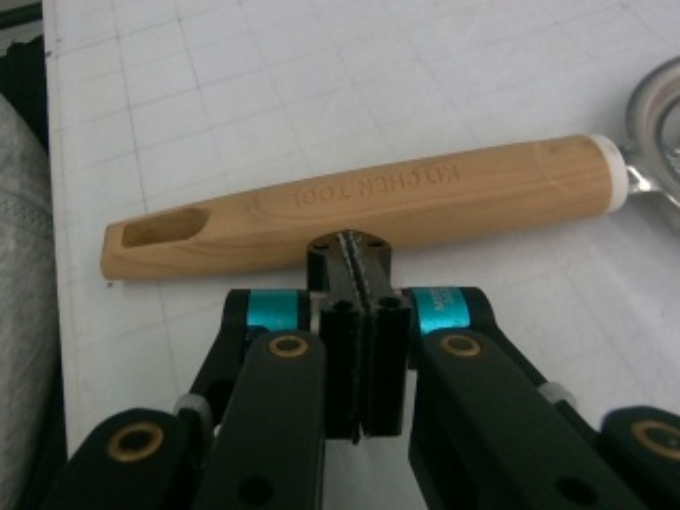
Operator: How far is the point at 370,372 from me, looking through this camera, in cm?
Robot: 7.7 cm
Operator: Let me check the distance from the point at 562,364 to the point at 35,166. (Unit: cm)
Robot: 22.0 cm
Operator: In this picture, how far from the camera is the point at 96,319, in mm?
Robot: 113 mm
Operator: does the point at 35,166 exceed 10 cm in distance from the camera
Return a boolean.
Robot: True
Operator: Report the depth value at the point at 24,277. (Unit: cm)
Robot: 17.1 cm
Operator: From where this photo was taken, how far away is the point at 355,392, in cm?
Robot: 7.7 cm
